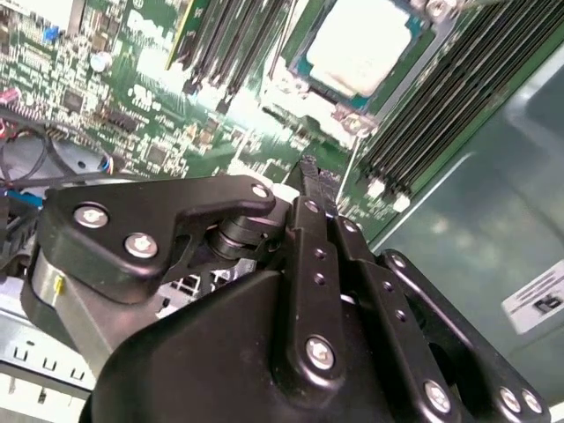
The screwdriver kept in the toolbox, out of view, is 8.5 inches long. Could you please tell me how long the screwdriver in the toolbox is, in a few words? 8.5 inches long
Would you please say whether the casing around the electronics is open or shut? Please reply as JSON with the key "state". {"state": "open"}
Give me the depth of the cpu cover at <348, 114>. Roughly is fine. ~20 cm.
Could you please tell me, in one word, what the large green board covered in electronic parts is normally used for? Computing
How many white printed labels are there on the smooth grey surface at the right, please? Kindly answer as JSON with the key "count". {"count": 1}
How far into the scene is point <204, 179>, counting from the camera? Roughly is fine. ~11 cm.
